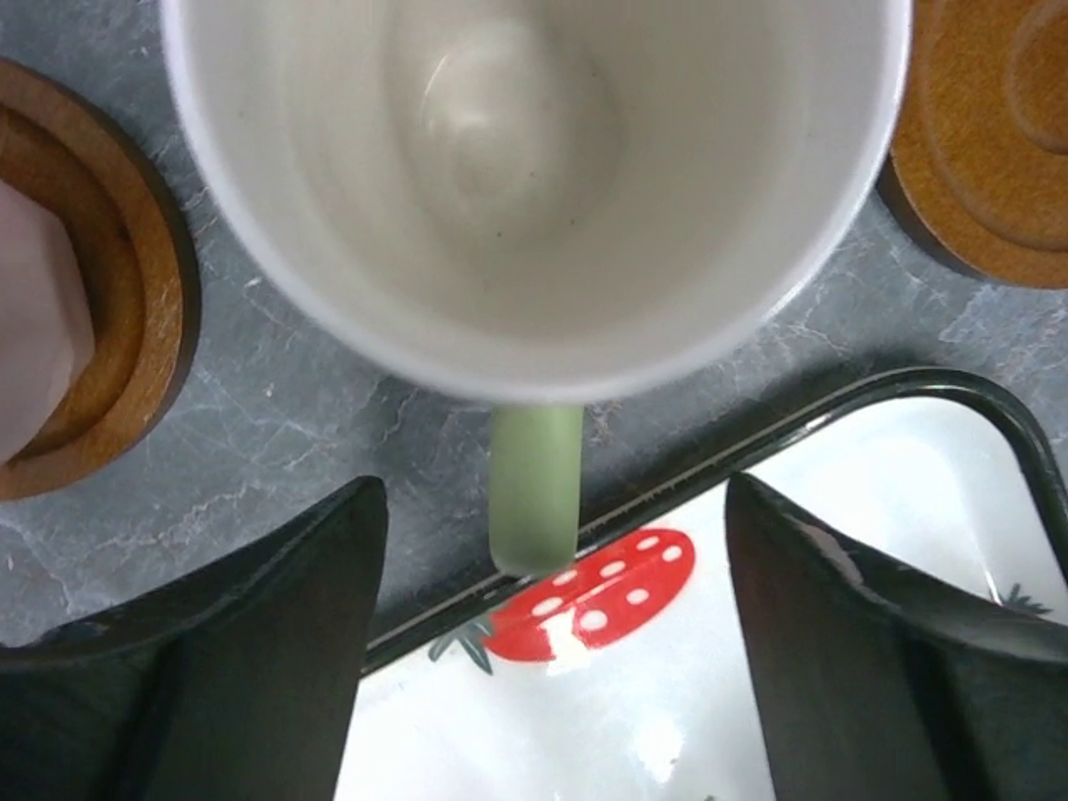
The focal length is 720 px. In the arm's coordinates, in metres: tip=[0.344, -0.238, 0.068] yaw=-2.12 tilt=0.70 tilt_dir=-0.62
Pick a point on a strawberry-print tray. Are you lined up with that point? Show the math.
Strawberry-print tray: pixel (563, 693)
Going straight down, the gripper lands at: (552, 493)
Error right in the image ≈ 0.005 m
Error up in the image ≈ -0.081 m
Image right, in the arm's axes = (cos(yaw), sin(yaw)) = (cos(-2.12), sin(-2.12)) = (-0.522, -0.853)
Image up, in the arm's axes = (-sin(yaw), cos(yaw)) = (0.853, -0.522)
Move = error right × image right + error up × image up = 0.005 × (-0.522, -0.853) + (-0.081) × (0.853, -0.522) = (-0.072, 0.038) m
Goal = tip + move = (0.344, -0.238) + (-0.072, 0.038) = (0.272, -0.200) m
Length of the move = √((-0.072)² + 0.038²) = 0.081 m
Lined up (within 0.02 m)? 0.081 ≥ 0.02, so no
